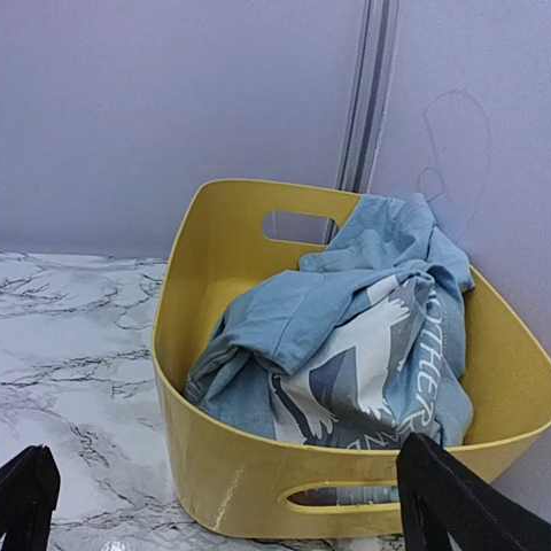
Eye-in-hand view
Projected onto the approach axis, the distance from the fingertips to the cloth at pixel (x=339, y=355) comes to 10.0 centimetres.
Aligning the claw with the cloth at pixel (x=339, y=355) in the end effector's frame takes 6.5 centimetres right and 4.0 centimetres down.
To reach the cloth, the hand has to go right.
